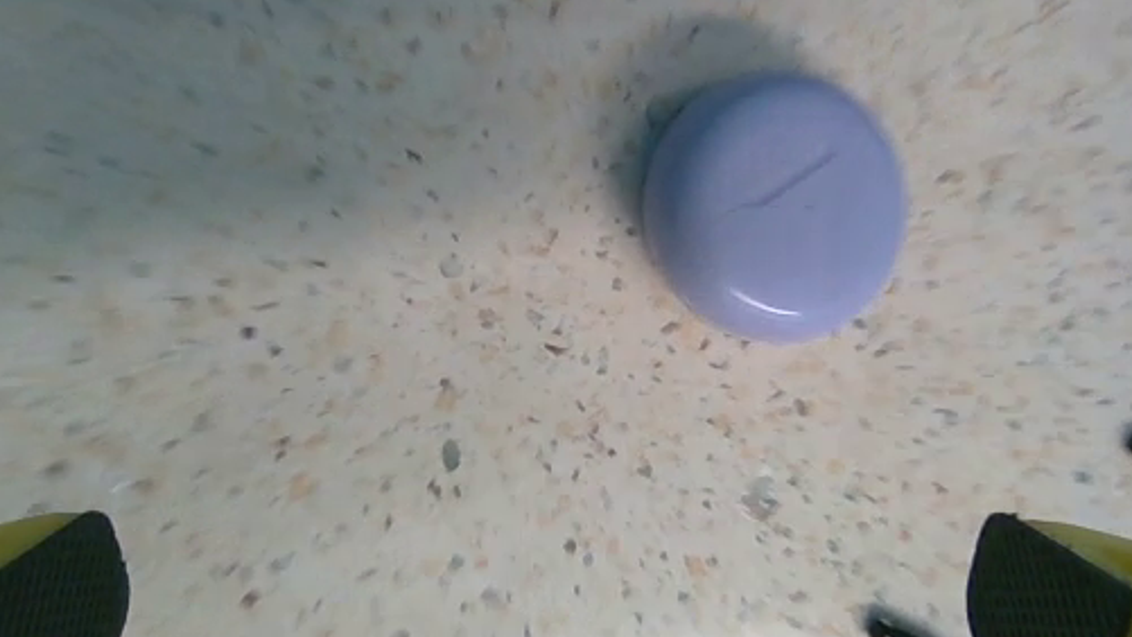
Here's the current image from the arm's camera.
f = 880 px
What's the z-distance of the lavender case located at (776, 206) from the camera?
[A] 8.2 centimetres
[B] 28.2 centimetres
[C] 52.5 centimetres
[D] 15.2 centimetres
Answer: D
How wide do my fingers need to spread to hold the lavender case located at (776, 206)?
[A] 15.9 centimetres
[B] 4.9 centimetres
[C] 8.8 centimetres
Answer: B
